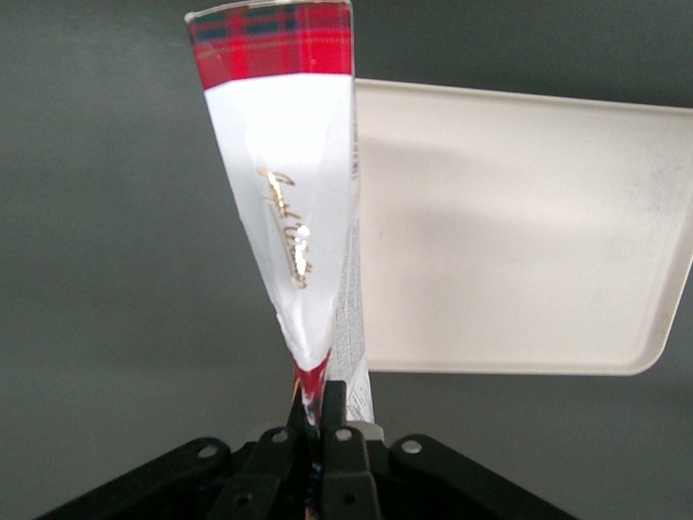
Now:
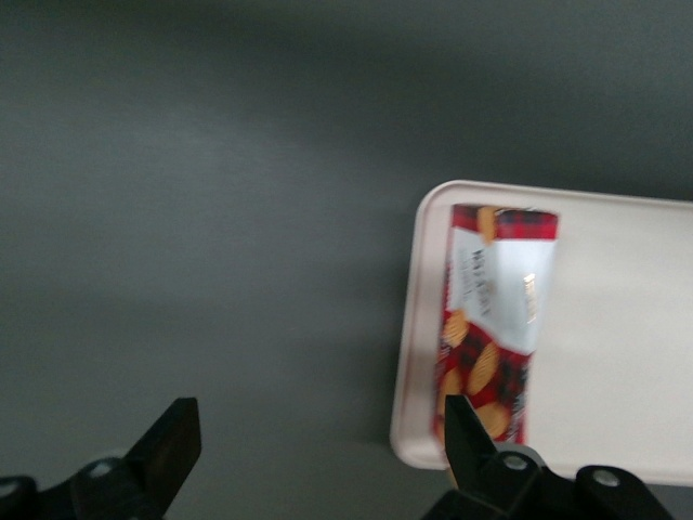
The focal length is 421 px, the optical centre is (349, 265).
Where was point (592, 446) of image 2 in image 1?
[494, 347]
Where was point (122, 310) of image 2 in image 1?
[12, 226]
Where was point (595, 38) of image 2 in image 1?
out of view
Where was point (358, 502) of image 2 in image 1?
[275, 405]
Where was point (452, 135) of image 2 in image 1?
hidden
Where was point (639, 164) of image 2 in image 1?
[540, 61]
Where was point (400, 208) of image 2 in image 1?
hidden
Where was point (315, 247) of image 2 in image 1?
[208, 155]
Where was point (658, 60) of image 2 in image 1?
out of view
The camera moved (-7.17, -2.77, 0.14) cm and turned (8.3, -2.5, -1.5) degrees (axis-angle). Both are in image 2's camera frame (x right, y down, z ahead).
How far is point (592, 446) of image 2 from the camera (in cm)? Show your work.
Same point in image 1: (494, 347)
Lens distortion: small
Without the rotation = (494, 347) rotated by (-8.3, 2.5, 1.5) degrees = (518, 419)
Disparity in x = 518 - 592 = -74 px
Pixels from centre = 518 - 349 = 169 px
Depth = (focal length * move right - pixels from centre * move ahead) / disparity = (421 * (-7.17) - 169 * 0.14) / (-74) = (-3018.57 - 23.66) / (-74) = -3042.23 / (-74) = 41.1 cm
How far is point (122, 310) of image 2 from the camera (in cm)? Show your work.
Same point in image 1: (12, 226)
Lens distortion: small
Without the rotation = (12, 226) rotated by (-8.3, 2.5, 1.5) degrees = (43, 279)
Disparity in x = 43 - 122 = -79 px
Pixels from centre = 43 - 349 = -306 px
Depth = (focal length * move right - pixels from centre * move ahead) / disparity = (421 * (-7.17) - (-306) * 0.14) / (-79) = (-3018.57 - (-42.84)) / (-79) = -2975.73 / (-79) = 37.7 cm
